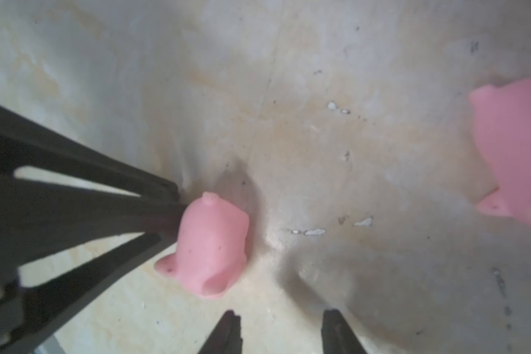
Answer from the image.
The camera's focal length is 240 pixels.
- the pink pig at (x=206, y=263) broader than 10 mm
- Yes.
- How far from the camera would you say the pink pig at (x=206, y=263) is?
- 3.9 in.
